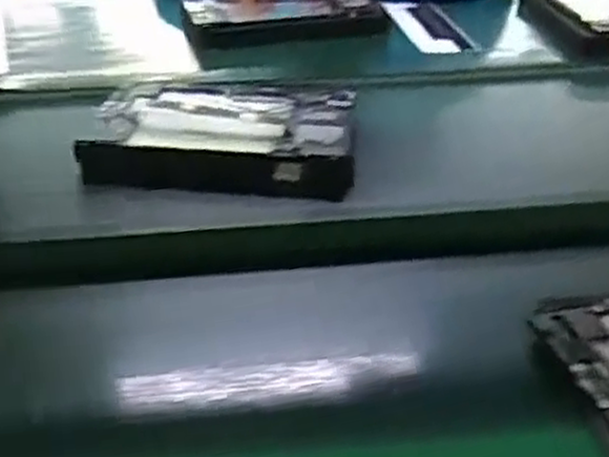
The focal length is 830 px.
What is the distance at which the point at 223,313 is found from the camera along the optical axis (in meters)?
1.031

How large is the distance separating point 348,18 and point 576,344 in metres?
0.566

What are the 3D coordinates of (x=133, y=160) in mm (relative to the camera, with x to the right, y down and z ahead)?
(-147, -59, 717)

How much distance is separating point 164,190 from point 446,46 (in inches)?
15.25

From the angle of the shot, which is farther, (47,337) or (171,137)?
(47,337)

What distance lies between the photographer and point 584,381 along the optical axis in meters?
0.484

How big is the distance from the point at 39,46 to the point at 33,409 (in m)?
0.413

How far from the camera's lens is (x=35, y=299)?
877mm

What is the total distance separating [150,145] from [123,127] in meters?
0.043

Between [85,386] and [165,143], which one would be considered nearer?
[165,143]

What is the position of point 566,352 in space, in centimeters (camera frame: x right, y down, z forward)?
(16.1, 7.6, 50.6)

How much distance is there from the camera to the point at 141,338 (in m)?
0.979

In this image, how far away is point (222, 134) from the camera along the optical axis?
2.372ft

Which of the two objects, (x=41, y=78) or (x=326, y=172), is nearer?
(x=326, y=172)

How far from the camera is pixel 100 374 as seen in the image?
0.942m

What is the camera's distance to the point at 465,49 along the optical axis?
3.092 ft

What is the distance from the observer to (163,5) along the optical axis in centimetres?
108.5

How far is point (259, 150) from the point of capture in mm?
698

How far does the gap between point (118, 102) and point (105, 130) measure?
53 millimetres

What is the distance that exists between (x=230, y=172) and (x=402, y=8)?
430 mm

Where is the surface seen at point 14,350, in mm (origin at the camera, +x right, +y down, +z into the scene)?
(-303, 127, 867)

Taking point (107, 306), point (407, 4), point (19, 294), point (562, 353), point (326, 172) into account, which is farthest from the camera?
point (407, 4)

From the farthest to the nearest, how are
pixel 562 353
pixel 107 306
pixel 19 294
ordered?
pixel 107 306 → pixel 19 294 → pixel 562 353
